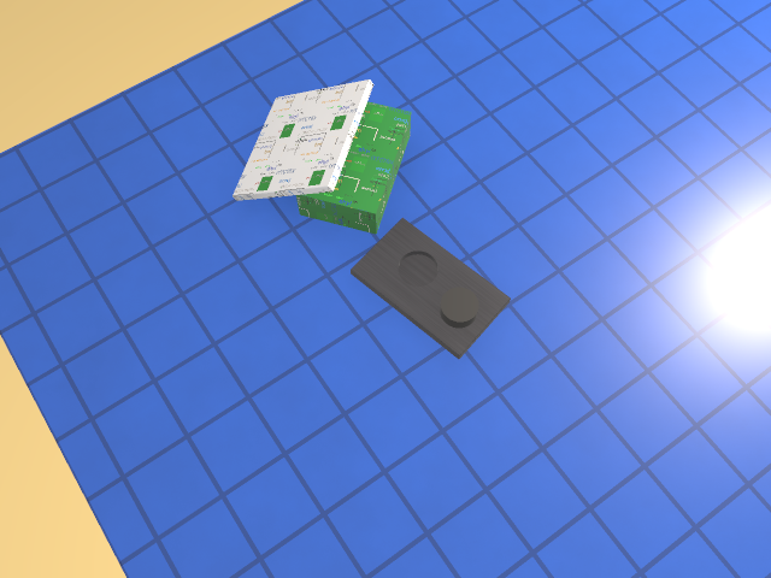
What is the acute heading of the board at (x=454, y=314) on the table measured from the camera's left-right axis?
41°.
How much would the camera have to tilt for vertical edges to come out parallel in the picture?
65°.
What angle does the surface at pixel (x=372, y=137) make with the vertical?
90°.
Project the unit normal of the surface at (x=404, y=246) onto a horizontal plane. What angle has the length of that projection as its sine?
1°.
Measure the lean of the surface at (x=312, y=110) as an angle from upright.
59°.
